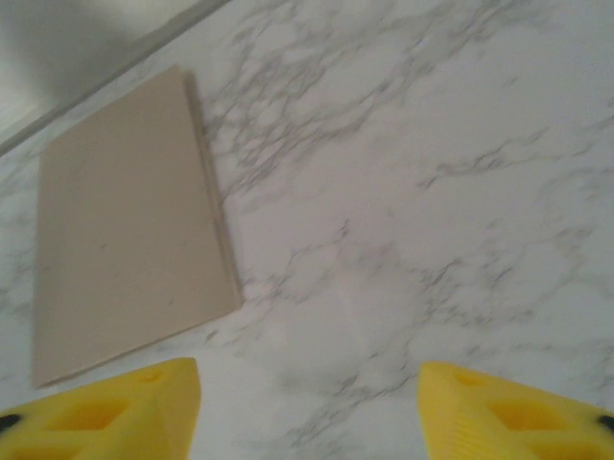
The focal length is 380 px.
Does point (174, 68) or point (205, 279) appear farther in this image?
point (174, 68)

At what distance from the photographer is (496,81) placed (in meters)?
0.303

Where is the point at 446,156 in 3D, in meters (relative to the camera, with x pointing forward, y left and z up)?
(0.300, -0.111, 0.061)

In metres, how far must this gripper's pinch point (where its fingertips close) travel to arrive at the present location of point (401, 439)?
0.201

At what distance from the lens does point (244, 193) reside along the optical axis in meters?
0.370

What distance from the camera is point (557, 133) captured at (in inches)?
10.71

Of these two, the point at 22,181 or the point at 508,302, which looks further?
the point at 22,181

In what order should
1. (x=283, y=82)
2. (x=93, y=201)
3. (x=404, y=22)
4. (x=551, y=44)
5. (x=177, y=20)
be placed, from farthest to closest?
1. (x=177, y=20)
2. (x=93, y=201)
3. (x=283, y=82)
4. (x=404, y=22)
5. (x=551, y=44)

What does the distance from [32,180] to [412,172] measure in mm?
522

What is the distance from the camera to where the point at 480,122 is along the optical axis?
11.73 inches

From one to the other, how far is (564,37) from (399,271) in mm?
223

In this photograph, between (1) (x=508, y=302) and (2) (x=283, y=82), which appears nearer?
(1) (x=508, y=302)

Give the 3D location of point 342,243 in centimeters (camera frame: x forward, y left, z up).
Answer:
(31.3, -2.9, -0.9)

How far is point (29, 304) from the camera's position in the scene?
44.6cm

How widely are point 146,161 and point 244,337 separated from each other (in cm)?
24.9

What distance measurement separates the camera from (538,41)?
0.980ft

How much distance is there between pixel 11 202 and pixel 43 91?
0.166 m

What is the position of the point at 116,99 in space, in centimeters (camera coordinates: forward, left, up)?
(50.7, 25.8, 18.2)

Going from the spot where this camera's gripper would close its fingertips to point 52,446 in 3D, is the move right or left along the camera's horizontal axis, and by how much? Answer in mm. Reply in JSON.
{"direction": "left", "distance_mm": 40}

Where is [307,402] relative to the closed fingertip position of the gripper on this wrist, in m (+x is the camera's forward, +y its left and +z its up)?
(0.192, 0.000, -0.093)

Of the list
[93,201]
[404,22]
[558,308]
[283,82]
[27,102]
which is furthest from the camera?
[27,102]

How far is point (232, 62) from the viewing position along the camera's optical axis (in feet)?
1.425

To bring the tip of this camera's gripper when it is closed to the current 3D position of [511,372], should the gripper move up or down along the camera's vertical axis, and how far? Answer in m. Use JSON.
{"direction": "down", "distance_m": 0.053}

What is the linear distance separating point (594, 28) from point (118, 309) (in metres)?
0.485

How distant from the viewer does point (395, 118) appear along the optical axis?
329mm

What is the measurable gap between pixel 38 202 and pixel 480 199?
20.80 inches

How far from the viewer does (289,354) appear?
0.302 m
